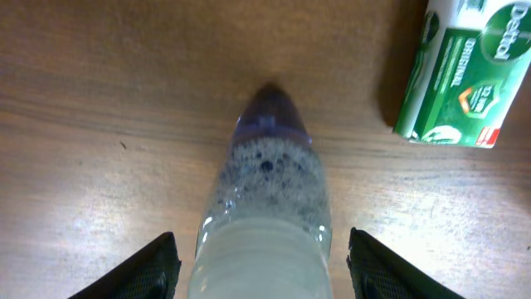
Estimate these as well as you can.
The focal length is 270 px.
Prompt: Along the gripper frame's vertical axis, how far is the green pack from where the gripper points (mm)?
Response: up: 53 mm

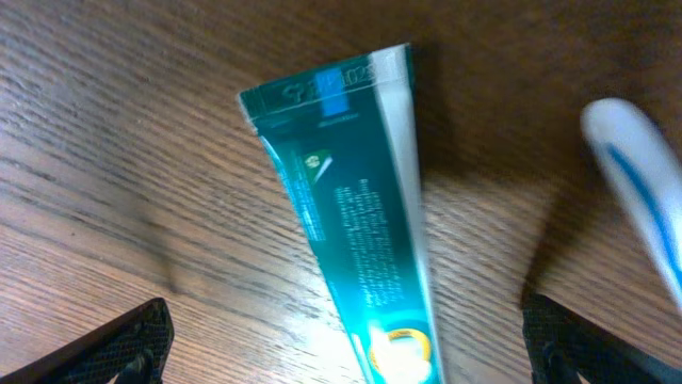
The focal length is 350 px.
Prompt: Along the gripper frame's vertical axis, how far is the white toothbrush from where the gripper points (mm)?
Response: up: 49 mm

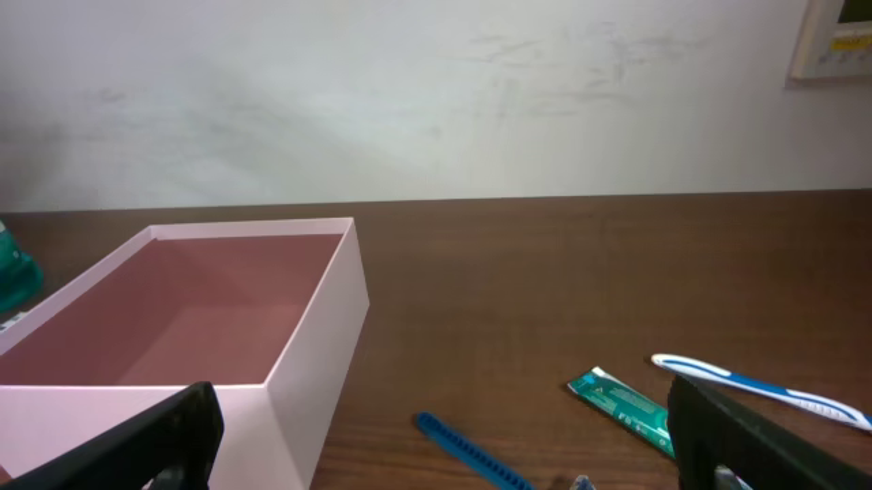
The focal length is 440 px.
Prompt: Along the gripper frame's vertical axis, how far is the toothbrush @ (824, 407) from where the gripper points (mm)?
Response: down: 137 mm

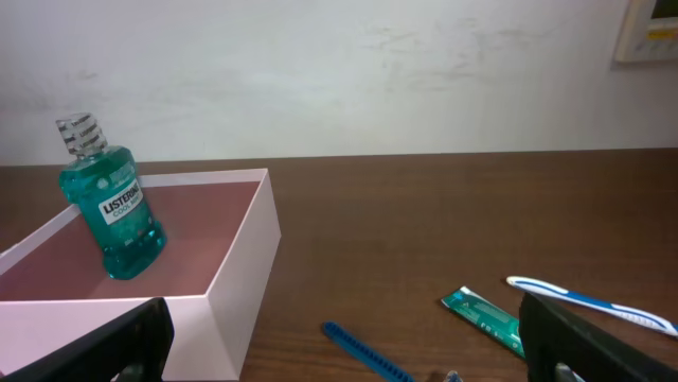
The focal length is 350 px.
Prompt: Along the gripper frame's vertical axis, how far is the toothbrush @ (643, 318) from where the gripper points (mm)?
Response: down: 137 mm

